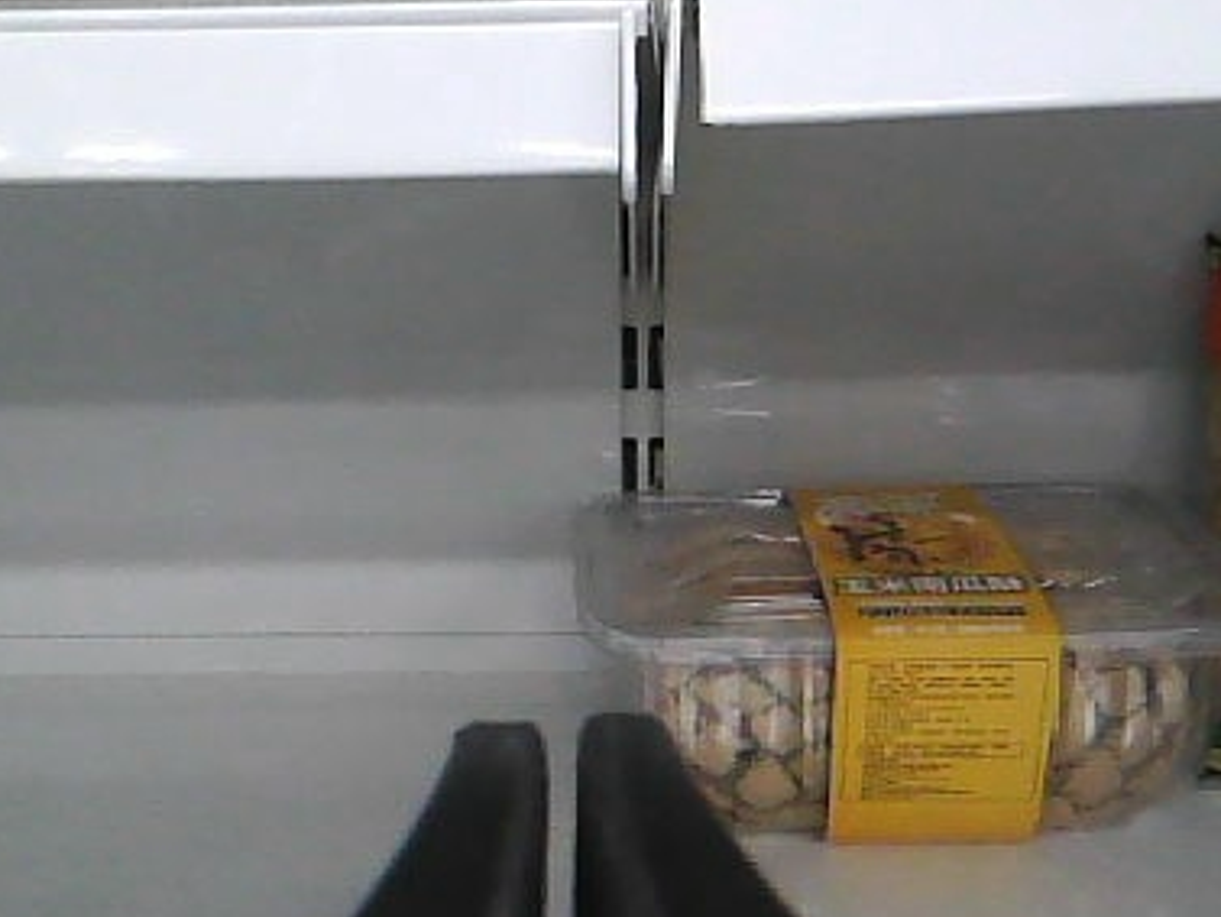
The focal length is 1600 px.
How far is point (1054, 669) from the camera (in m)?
0.53
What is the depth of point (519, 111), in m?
0.30
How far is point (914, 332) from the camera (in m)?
0.66
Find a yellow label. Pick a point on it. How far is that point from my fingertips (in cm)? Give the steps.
Where the fingertips would meet: at (545, 833), depth ~ 12.0 cm
Yellow label: at (944, 620), depth ~ 52.9 cm
Ahead = object depth - fingertip depth = 52.9 - 12.0 = 40.9 cm
Right of the fingertips ~ 13.2 cm
Down from the fingertips ~ 3.1 cm
Distance = sqrt(ahead**2 + right**2 + down**2) = sqrt(40.9**2 + 13.2**2 + 3.1**2) = 43.1 cm
